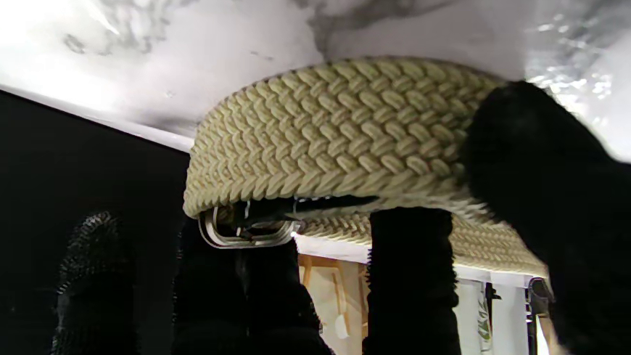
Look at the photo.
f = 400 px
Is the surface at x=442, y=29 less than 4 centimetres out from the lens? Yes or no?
no
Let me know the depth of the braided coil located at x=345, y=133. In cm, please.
~8.6 centimetres
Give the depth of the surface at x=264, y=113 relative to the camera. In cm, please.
~9.6 centimetres
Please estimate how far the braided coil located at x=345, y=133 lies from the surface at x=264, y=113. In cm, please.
~2.2 centimetres
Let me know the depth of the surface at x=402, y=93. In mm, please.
~86 millimetres
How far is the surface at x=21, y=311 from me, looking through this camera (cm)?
~12.4 centimetres
